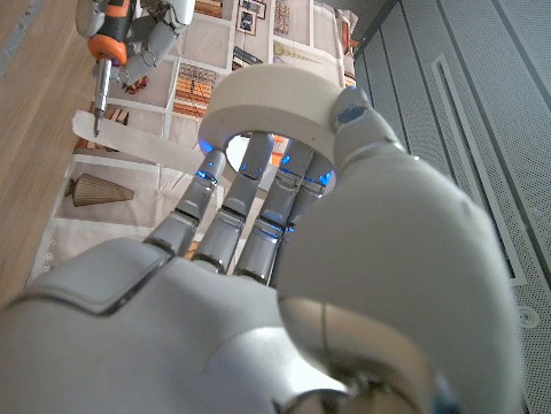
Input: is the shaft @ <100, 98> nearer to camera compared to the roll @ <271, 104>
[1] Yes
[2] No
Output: [2] No
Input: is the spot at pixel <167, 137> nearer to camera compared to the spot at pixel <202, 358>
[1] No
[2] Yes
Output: [1] No
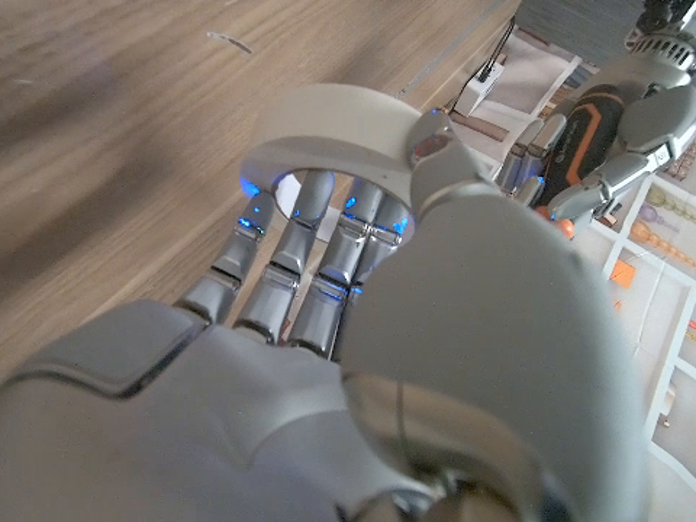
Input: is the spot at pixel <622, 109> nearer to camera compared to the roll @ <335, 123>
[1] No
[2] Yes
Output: [1] No
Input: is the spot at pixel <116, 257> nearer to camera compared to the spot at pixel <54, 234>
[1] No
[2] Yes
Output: [1] No
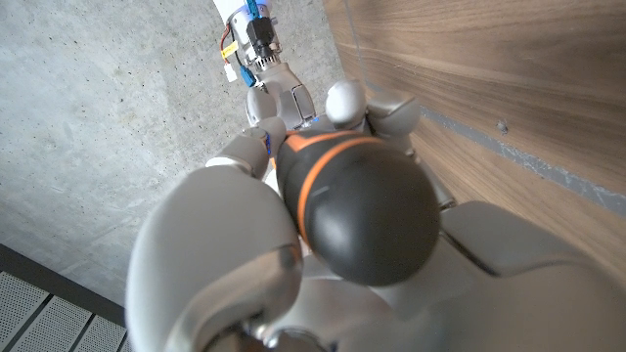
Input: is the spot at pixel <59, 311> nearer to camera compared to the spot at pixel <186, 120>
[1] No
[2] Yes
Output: [1] No
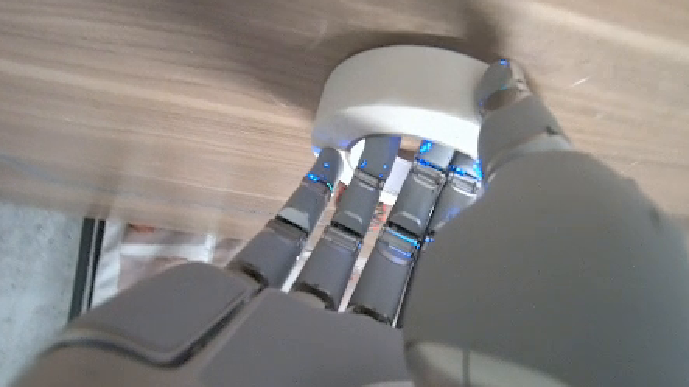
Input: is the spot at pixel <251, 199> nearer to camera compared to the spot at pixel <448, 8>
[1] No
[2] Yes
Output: [1] No
